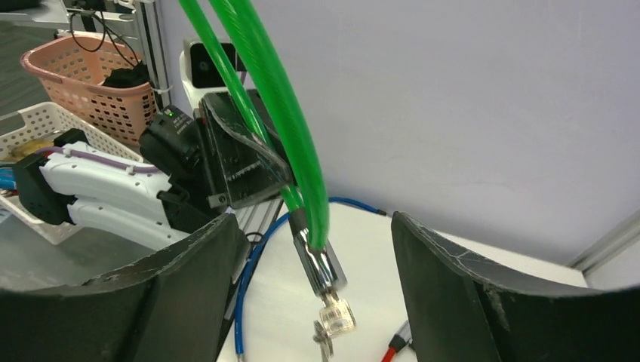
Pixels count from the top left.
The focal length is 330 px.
* **farther from lens, the point at x=373, y=328 or the point at x=220, y=94:** the point at x=373, y=328
* **depth to the point at x=164, y=337:** 0.079 m
* **depth to the point at x=160, y=335:** 0.077 m
* **the point at x=176, y=120 behind the point at x=259, y=199 (depth):** 0.093 m
* **the point at x=270, y=289 distance from lens:** 0.592 m
* **straight-line distance the point at x=164, y=337 to the point at x=259, y=199:** 0.171 m
